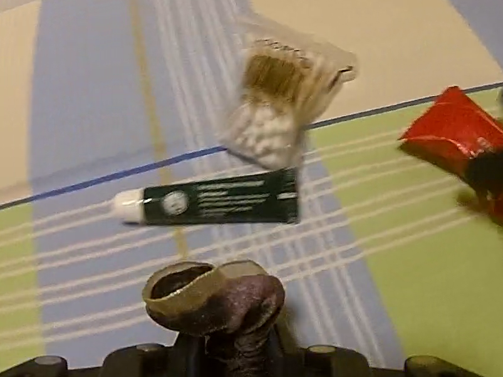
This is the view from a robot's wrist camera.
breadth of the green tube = 1.9 centimetres
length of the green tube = 8.2 centimetres
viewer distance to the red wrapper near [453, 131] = 20.7 centimetres
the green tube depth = 20.8 centimetres
